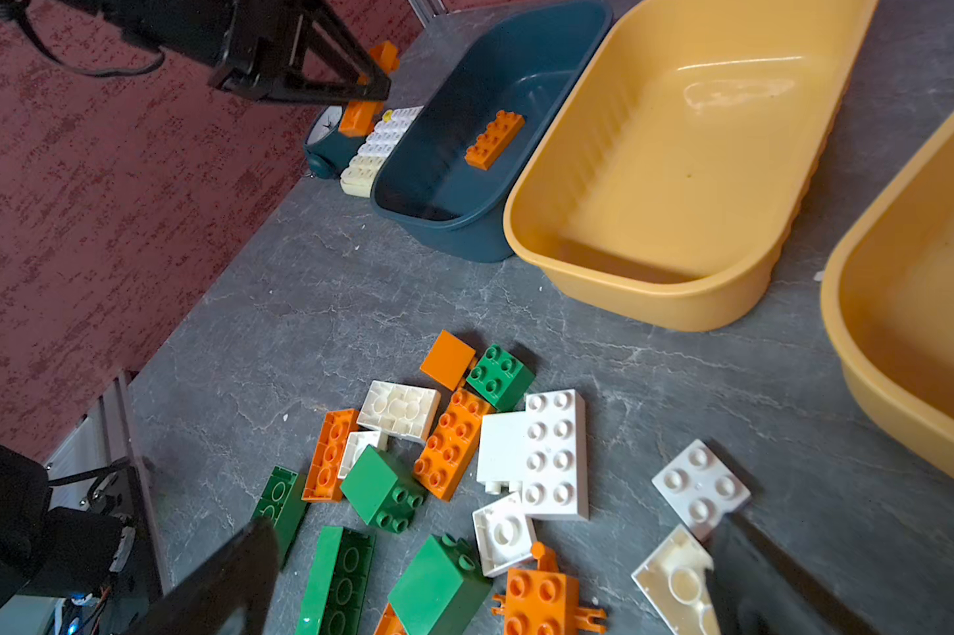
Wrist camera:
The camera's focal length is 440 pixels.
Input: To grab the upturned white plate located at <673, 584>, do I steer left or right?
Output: right
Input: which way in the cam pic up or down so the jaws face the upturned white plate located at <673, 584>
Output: down
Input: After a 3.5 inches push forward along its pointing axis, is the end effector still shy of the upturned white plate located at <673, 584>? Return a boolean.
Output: false
